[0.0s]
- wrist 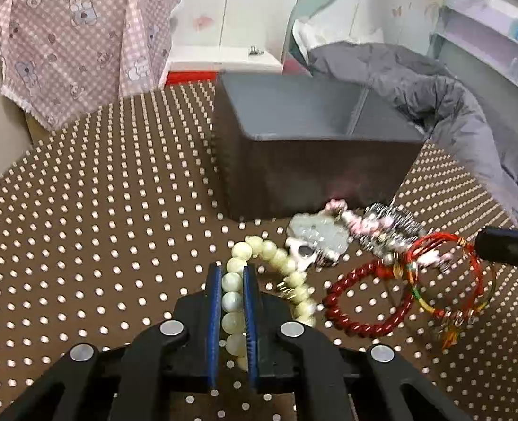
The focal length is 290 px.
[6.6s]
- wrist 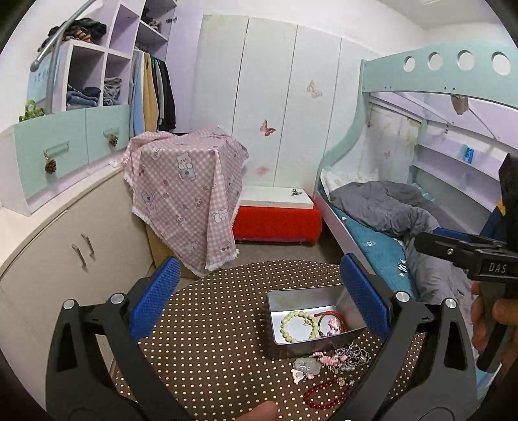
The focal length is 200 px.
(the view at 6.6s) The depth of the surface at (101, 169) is 70 centimeters.
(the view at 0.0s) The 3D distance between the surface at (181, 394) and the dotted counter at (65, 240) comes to 12 centimeters.
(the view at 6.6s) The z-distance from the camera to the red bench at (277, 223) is 148 centimeters.
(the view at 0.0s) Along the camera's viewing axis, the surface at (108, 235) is 17 centimeters out.
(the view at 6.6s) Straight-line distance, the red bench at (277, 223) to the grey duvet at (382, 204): 79 centimeters.
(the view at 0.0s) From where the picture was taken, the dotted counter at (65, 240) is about 16 centimeters away.
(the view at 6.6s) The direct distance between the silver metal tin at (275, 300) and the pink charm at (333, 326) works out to 12 centimeters.
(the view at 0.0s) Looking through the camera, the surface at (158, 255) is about 17 centimeters away.
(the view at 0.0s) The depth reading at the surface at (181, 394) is 12 centimeters.
